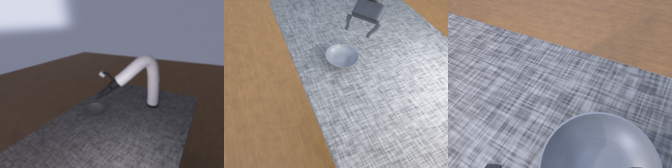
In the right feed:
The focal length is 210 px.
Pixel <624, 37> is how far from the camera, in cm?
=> 145.5 cm
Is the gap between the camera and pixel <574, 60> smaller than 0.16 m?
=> no
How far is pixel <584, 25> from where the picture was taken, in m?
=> 1.604 m
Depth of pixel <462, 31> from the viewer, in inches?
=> 20.3 in
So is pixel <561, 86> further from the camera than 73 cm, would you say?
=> no
